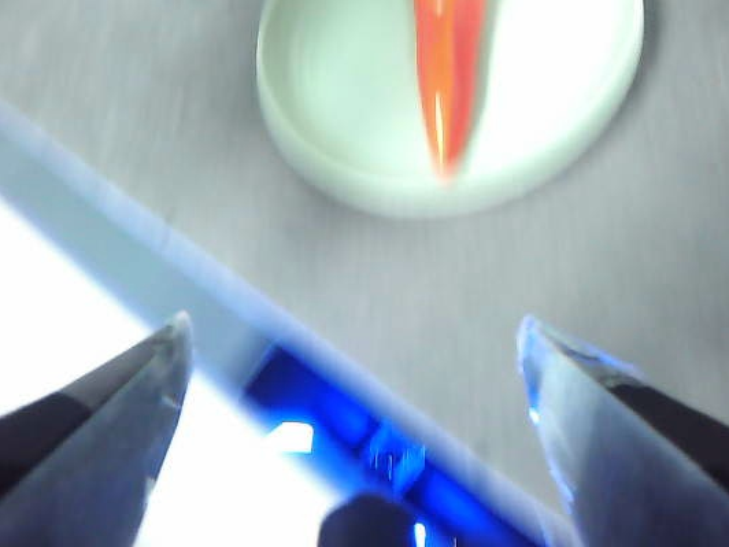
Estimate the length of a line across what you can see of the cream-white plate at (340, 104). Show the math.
Actual size ≈ 20.0 cm
Edge pixels: (256, 62), (640, 44)
Size in the image = √((640 - 256)² + (62 - 44)²) = 384 px
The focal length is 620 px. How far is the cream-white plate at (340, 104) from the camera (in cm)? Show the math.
Depth = focal length · actual size / size in the image = 620 · 20.0 / 384 = 32.3 cm
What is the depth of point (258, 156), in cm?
35.7
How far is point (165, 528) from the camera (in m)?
0.316
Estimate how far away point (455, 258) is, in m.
0.309
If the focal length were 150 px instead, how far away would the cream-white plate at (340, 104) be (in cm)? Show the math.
Depth = focal length · actual size / size in the image = 150 · 20.0 / 384 = 7.8 cm
